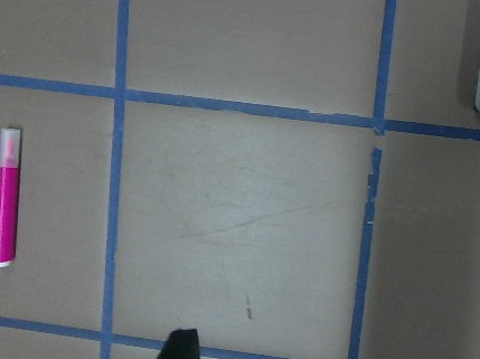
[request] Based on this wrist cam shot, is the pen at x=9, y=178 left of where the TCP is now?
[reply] Yes.
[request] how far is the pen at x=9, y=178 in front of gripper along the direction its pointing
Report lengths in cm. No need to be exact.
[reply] 33 cm.
